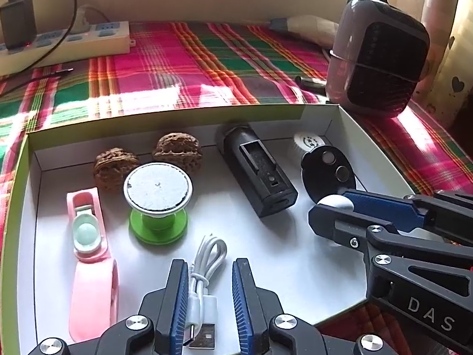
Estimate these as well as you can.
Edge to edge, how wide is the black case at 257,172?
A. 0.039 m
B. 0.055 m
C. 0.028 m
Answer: C
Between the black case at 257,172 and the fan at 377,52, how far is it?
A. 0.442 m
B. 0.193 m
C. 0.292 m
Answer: B
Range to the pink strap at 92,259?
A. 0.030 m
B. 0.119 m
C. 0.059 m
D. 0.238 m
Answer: B
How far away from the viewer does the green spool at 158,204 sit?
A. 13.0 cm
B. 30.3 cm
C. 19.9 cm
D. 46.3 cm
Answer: A
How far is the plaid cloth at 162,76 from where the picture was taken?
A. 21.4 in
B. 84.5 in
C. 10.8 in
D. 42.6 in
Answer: C
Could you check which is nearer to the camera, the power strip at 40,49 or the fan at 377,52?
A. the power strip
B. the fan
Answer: B
